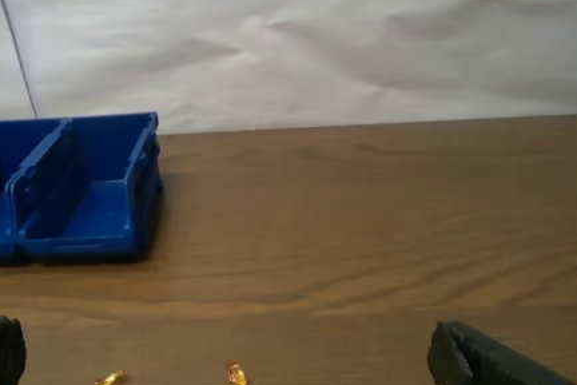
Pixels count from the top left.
Is the blue tray at (36, 187) left or right of the gripper, and by how much? No need to be exact. Answer: Left: 18 cm.
how far do the fingers have to go forward to get to the blue tray at (36, 187)
No need to be exact. Answer: 26 cm.
